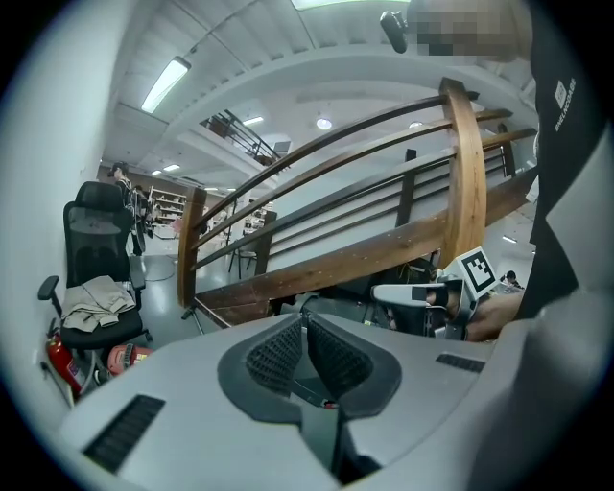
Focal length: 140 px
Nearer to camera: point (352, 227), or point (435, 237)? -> Point (435, 237) is nearer the lens.
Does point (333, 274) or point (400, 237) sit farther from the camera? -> Farther: point (333, 274)
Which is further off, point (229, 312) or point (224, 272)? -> That would be point (224, 272).
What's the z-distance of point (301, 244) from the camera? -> It's roughly 247 cm from the lens.
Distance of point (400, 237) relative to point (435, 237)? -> Approximately 21 cm.
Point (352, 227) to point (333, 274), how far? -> About 147 cm.
